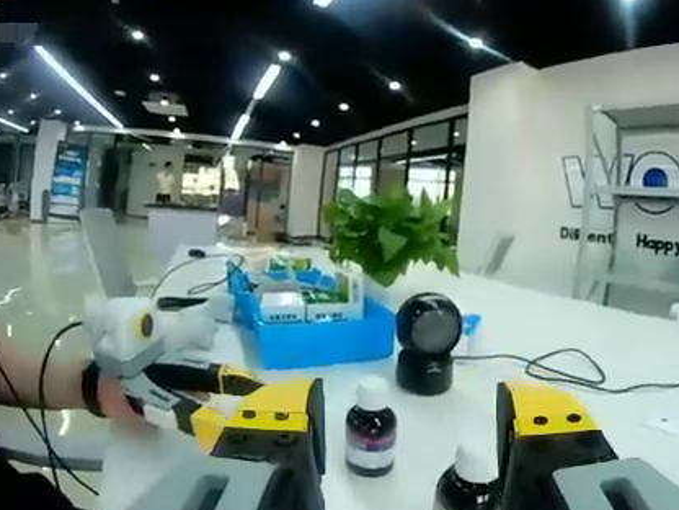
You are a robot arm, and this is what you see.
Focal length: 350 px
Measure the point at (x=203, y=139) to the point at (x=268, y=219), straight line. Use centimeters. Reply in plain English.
As the crow flies, the point at (x=203, y=139) to the point at (x=268, y=219) is 206.0 centimeters.
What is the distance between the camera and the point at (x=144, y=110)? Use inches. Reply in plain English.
The point at (x=144, y=110) is at a depth of 220.6 inches.
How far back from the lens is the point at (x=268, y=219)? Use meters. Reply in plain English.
The range from the camera to the point at (x=268, y=219) is 6.442 meters.
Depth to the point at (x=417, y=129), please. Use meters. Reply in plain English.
From the lens, the point at (x=417, y=129) is about 4.863 meters away.
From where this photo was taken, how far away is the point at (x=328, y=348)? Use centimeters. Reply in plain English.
The depth of the point at (x=328, y=348) is 52.2 centimeters.
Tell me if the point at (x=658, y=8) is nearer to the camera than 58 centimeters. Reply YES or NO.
NO
